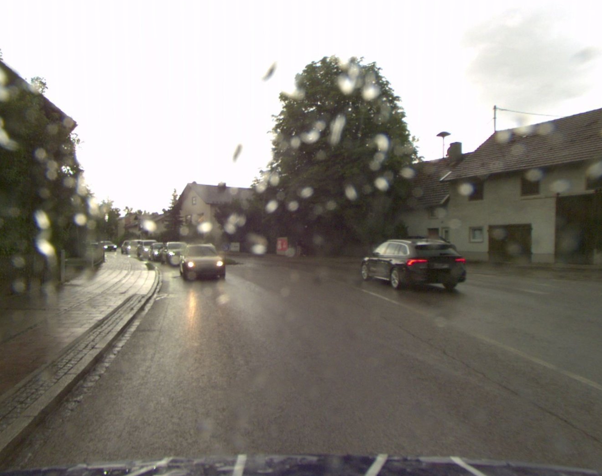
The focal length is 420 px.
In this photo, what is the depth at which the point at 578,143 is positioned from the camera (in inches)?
978

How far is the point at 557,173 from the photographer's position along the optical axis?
2431 cm

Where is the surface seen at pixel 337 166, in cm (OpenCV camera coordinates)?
(210, -467, 2792)

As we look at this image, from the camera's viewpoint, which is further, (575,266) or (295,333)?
(575,266)

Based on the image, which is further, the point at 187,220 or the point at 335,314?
the point at 187,220

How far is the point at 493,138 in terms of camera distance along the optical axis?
3191cm

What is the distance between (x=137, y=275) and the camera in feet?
61.0

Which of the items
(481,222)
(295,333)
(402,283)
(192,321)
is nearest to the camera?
(295,333)

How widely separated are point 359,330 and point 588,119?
86.7 feet

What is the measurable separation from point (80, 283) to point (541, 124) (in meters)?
29.8

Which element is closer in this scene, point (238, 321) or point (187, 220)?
point (238, 321)

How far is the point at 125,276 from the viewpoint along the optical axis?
1806 cm

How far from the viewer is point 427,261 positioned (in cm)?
1080

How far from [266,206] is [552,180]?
18.6m

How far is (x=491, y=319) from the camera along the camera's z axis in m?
8.76

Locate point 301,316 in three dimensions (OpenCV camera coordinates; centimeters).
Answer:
(-7, 173, 914)

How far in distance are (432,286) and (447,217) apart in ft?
65.7

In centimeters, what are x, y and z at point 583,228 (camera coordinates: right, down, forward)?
(1393, -44, 2328)

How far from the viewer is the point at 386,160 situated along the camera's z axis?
1075 inches

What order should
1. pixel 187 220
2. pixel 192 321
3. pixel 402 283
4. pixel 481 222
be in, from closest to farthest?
pixel 192 321
pixel 402 283
pixel 481 222
pixel 187 220

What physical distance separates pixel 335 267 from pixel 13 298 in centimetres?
1605

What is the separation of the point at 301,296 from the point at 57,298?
6754 mm

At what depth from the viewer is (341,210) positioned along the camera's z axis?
2798 cm
